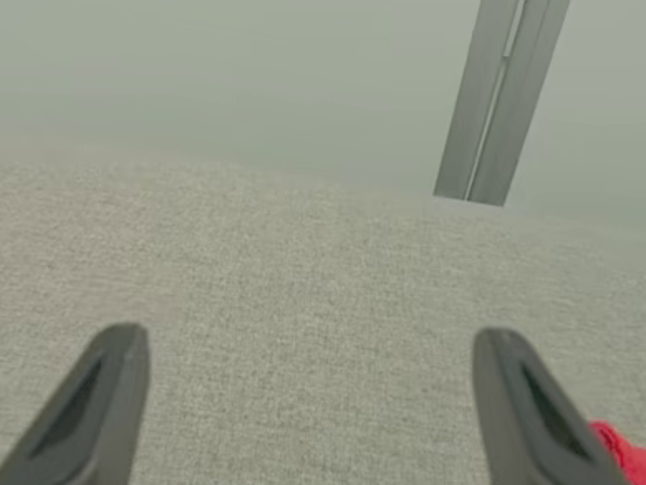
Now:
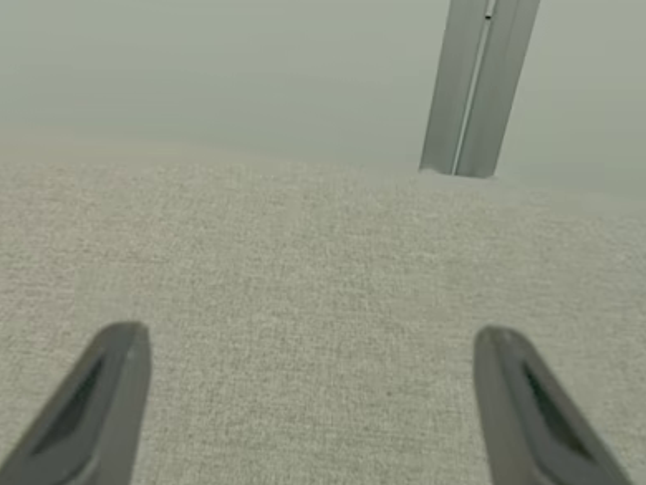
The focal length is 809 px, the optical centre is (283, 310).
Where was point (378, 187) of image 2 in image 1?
[406, 208]
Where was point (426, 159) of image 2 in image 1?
[440, 187]
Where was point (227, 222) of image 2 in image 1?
[269, 231]
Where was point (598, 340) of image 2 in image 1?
[613, 354]
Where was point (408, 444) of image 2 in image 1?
[442, 435]
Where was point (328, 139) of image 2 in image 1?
[347, 165]
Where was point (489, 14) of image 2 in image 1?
[507, 54]
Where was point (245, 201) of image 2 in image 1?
[285, 213]
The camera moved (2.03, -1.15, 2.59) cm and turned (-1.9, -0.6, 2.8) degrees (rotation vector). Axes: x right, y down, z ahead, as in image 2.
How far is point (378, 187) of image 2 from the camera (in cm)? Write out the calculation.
Match in image 1: (406, 208)
Lens distortion: small
With the camera's turn undone = (406, 208) rotated by (1.9, 0.6, -2.8) degrees = (409, 174)
Parallax in x = 409 - 378 = 31 px
Pixels from centre = 409 - 283 = 126 px
Depth = (focal length * move right - pixels from centre * move ahead) / parallax = (809 * 2.03 - 126 * 2.59) / 31 = (1642.27 - 326.34) / 31 = 1315.93 / 31 = 42.4 cm
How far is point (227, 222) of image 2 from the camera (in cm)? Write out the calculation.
Match in image 1: (269, 231)
Lens distortion: small
With the camera's turn undone = (269, 231) rotated by (1.9, 0.6, -2.8) degrees = (273, 204)
Parallax in x = 273 - 227 = 46 px
Pixels from centre = 273 - 283 = -10 px
Depth = (focal length * move right - pixels from centre * move ahead) / parallax = (809 * 2.03 - (-10) * 2.59) / 46 = (1642.27 - (-25.9)) / 46 = 1668.17 / 46 = 36.3 cm
